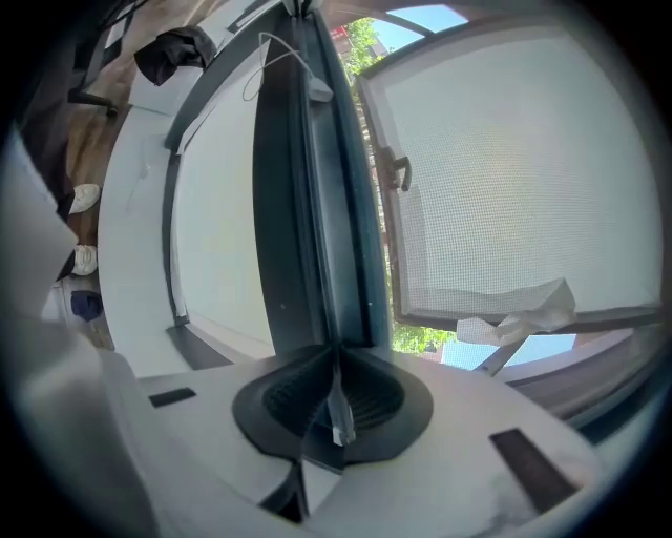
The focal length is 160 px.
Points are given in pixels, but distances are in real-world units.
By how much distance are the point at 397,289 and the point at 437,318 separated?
11.9cm

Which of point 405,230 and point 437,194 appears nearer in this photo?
point 437,194

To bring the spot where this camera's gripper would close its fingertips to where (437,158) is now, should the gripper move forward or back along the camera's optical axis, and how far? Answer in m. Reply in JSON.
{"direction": "forward", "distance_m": 0.188}

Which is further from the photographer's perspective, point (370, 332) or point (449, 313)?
point (449, 313)

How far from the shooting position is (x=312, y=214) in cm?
9.9

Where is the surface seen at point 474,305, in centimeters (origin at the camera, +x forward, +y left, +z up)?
(28.1, -30.4, -8.7)

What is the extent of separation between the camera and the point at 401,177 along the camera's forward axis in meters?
0.348

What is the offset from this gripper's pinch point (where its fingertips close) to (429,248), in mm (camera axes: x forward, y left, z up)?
(239, -230, 95)

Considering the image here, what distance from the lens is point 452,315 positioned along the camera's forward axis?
0.298 metres

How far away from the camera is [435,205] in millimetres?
322

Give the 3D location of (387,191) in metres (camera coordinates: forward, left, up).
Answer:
(0.364, -0.128, 0.185)

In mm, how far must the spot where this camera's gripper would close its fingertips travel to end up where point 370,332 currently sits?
32

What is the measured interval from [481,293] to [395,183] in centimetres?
32.6

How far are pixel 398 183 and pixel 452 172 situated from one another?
12.9 cm

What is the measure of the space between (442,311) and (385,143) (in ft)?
1.495

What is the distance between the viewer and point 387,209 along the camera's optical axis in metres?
0.371

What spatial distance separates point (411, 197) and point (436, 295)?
0.252 meters

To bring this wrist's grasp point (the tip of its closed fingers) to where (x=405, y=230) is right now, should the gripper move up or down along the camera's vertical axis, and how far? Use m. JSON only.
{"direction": "up", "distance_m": 0.144}

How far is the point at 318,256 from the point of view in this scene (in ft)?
0.329

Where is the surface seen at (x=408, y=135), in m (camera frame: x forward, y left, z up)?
(0.324, -0.190, 0.344)

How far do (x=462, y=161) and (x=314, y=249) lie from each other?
40.0 centimetres

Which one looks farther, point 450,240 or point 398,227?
point 398,227

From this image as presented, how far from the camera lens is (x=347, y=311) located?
0.099m

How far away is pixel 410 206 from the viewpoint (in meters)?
0.364

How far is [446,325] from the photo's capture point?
11.72 inches
